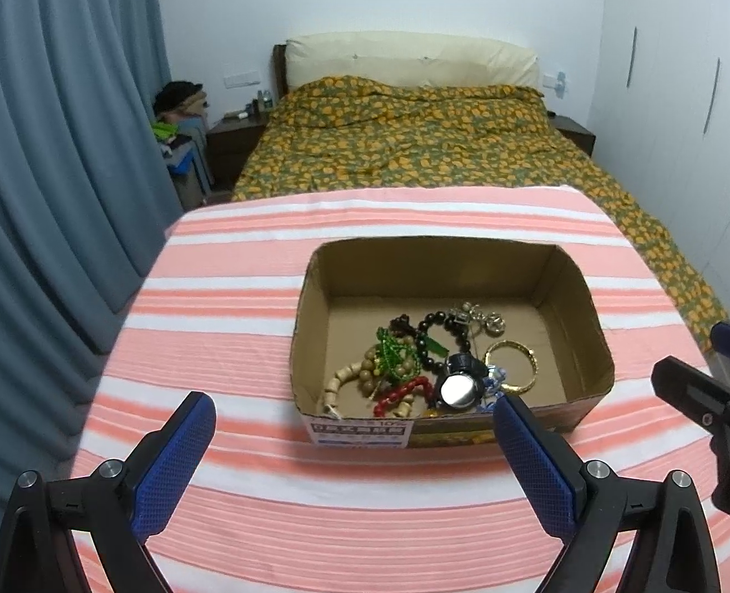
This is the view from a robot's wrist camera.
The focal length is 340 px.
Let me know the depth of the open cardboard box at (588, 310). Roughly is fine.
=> around 1 foot
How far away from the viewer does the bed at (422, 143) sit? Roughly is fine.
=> around 5 feet
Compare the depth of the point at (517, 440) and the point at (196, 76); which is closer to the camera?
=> the point at (517, 440)
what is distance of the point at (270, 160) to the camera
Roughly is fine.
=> around 5 feet
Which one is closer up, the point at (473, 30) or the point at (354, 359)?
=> the point at (354, 359)
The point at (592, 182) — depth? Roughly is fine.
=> around 4 feet
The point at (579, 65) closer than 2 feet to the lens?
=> no
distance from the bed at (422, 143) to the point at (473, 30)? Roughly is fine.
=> around 4 feet
